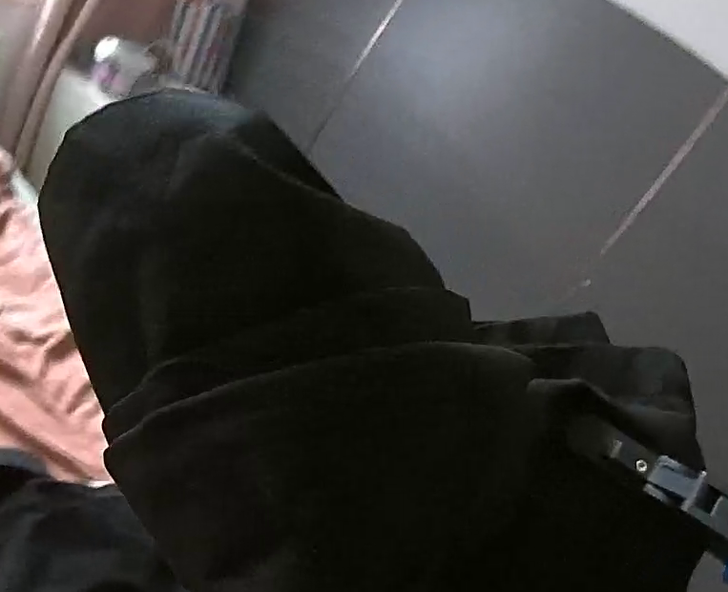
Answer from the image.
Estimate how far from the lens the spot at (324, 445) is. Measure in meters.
~0.089 m
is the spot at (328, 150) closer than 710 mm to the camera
nope
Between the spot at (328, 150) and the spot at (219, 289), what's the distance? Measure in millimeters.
~1331 mm
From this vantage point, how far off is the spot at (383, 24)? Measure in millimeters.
~1288 mm
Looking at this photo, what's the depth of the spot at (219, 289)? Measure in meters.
~0.101 m
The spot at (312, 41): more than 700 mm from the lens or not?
yep
